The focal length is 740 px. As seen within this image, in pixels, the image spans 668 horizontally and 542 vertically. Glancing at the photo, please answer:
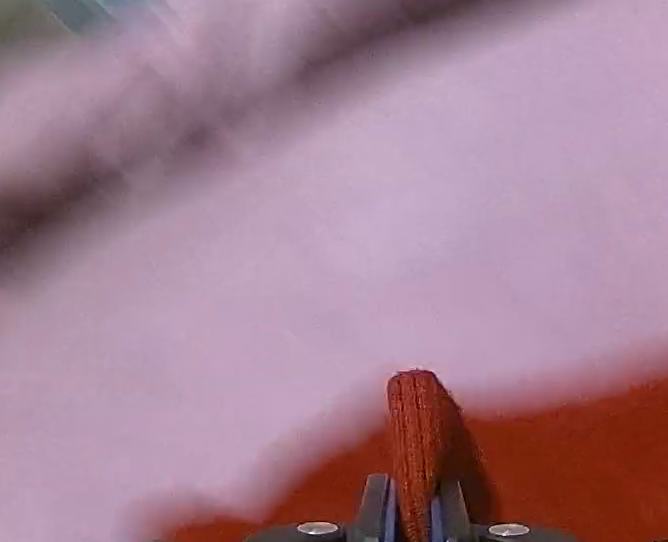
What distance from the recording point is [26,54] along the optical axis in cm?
167.5

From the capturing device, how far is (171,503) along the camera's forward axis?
0.356 metres

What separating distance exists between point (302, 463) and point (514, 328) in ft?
0.346

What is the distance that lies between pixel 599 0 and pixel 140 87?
0.579 metres

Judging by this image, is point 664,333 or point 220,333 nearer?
point 664,333

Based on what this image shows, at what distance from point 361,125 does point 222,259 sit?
0.535 ft

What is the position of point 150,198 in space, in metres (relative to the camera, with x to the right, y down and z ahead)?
(-0.216, -0.087, 0.857)

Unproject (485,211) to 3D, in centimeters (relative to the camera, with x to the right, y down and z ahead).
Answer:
(8.0, -3.2, 39.1)

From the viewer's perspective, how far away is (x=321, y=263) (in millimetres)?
459

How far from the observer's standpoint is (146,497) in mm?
375

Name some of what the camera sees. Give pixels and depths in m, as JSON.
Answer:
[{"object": "red sleeve cuff", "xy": [419, 433], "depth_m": 0.155}]

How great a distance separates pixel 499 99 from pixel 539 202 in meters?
0.153

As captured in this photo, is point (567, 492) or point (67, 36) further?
point (67, 36)

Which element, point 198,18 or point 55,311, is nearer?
point 55,311

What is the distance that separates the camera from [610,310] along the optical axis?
0.275 metres

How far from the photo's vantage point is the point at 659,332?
25.0 cm

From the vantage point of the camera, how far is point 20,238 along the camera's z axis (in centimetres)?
109.3

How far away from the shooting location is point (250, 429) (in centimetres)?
36.6
